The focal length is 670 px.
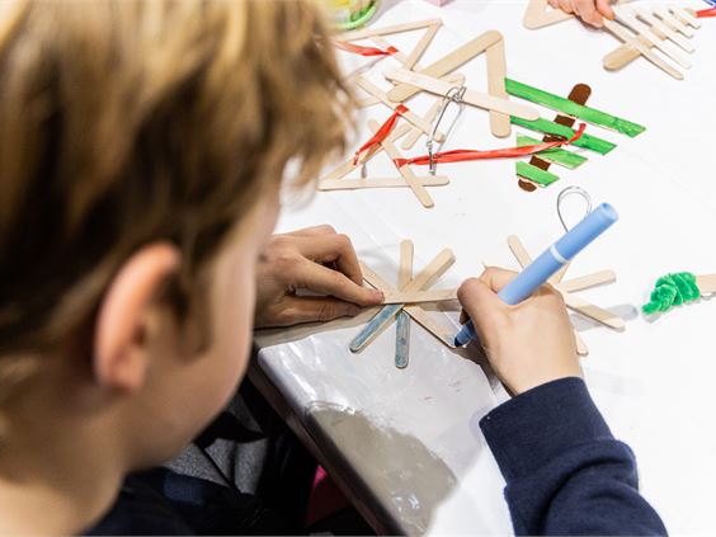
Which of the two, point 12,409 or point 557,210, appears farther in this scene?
point 557,210

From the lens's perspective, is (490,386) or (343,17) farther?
(343,17)

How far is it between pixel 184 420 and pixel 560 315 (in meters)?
0.37

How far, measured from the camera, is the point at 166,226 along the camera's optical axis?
0.31 meters

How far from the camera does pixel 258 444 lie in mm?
953

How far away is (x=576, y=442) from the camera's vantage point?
0.57 meters

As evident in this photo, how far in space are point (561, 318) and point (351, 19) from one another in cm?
51

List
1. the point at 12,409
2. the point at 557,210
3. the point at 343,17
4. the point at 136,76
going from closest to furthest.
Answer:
1. the point at 136,76
2. the point at 12,409
3. the point at 557,210
4. the point at 343,17

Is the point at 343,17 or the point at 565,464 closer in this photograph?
the point at 565,464

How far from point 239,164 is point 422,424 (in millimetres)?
354

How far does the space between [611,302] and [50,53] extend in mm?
583

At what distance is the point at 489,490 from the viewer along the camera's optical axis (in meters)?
0.57

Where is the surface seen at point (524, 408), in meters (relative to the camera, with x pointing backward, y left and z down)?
(-0.59, -0.15, 0.12)

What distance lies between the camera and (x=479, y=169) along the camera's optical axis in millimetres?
786

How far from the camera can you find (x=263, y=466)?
36.7 inches

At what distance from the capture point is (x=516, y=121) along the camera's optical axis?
0.83 meters

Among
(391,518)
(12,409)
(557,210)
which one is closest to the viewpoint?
(12,409)

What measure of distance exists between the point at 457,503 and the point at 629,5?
75 cm

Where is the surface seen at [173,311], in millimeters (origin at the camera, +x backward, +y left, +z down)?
(-344, 95, 22)

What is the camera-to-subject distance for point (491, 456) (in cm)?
59

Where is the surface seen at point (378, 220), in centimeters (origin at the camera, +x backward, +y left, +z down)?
(-74, -2, -5)

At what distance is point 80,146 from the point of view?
28 cm

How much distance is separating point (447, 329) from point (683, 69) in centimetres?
52
